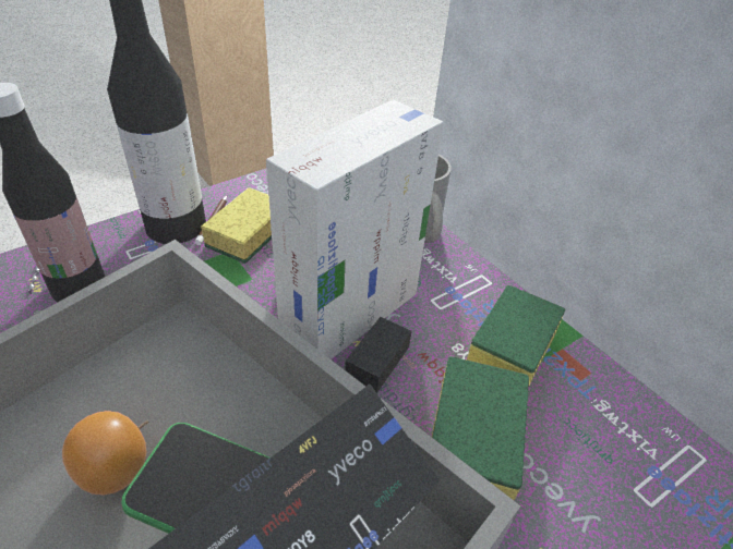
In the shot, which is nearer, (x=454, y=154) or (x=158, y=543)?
(x=158, y=543)

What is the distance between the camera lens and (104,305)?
521mm

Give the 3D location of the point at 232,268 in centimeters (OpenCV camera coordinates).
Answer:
(-15.7, -0.7, 64.8)

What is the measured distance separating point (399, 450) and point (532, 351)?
0.740ft

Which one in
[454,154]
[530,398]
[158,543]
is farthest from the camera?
[454,154]

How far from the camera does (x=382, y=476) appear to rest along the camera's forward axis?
0.338 meters

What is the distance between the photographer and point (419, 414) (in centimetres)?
51.9

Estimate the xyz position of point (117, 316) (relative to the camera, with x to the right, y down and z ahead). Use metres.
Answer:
(-0.247, 0.042, 0.540)

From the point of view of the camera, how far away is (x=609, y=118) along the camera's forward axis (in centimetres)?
70.6

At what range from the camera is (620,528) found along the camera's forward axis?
454 millimetres

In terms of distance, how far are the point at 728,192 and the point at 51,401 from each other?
718mm

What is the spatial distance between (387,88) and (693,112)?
2106 millimetres

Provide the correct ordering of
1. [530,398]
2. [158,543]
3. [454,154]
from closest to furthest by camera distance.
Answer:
1. [158,543]
2. [530,398]
3. [454,154]

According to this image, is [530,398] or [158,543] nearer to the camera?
[158,543]

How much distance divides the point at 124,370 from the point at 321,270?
9.00 inches

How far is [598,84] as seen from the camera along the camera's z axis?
702mm

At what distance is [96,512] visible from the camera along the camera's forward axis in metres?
0.429

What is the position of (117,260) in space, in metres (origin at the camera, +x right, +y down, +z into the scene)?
(-0.295, -0.016, 0.647)

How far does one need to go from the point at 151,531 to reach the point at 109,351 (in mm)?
195

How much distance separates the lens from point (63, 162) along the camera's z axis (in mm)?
2025

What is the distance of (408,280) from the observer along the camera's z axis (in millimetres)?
599

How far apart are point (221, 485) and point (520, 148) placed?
25.70 inches

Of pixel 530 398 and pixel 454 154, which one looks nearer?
pixel 530 398
